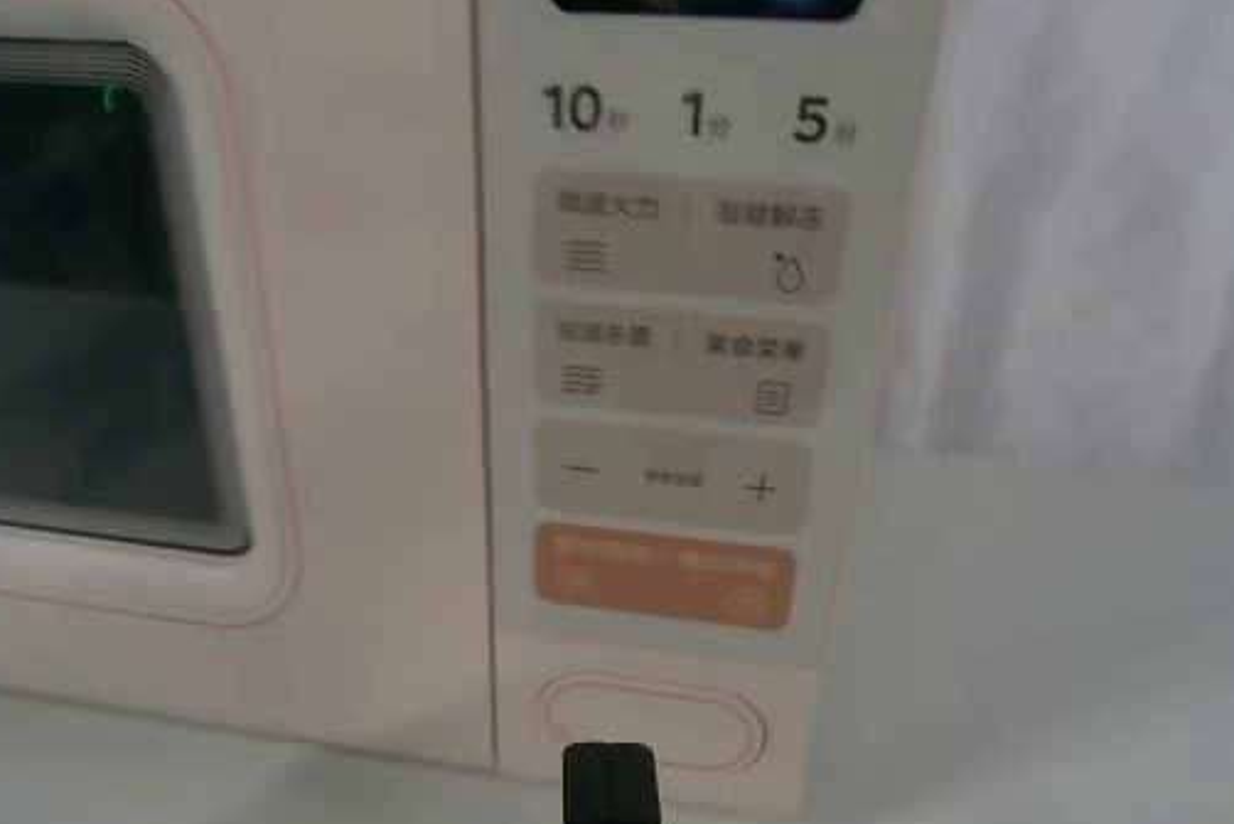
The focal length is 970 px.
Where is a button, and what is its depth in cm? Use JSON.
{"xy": [657, 724], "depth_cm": 24.1}
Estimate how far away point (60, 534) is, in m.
0.257
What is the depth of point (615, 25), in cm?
16.5
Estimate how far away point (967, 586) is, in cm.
36.1
